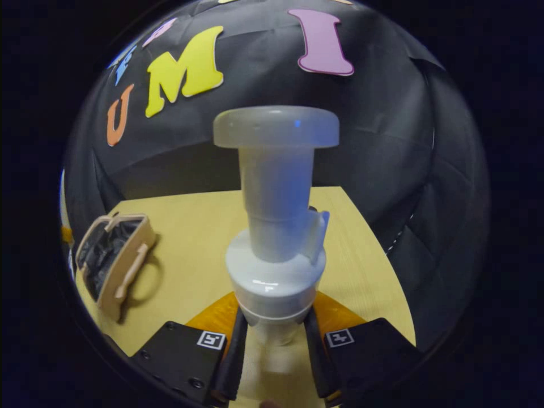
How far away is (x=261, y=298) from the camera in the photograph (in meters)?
0.07

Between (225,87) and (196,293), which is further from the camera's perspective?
(225,87)

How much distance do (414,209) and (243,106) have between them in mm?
850

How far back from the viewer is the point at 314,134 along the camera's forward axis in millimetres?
52

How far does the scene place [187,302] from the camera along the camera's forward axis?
271 millimetres

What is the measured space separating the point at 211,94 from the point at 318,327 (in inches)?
25.03

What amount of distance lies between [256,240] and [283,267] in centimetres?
1.8

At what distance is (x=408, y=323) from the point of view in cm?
17.8

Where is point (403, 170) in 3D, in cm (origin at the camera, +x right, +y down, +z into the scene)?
(51.3, -16.3, 59.0)

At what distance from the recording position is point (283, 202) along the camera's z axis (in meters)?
0.06

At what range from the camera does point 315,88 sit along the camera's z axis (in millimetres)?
443

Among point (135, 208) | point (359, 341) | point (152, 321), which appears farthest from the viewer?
point (135, 208)

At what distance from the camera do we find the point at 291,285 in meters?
0.07

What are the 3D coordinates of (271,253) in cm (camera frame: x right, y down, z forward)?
(0.0, 2.3, 7.6)

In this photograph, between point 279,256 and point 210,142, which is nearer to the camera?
point 279,256

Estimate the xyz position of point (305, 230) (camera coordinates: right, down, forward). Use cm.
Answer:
(1.4, 1.2, 7.6)

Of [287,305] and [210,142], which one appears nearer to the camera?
[287,305]

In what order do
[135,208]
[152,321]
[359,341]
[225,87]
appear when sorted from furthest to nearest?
1. [135,208]
2. [225,87]
3. [152,321]
4. [359,341]

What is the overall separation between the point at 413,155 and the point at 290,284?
2.562 feet

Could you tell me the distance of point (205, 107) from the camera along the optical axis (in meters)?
0.49

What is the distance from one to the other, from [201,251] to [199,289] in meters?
0.12

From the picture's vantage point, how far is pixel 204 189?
68.4 centimetres

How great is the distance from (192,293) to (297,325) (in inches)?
10.71
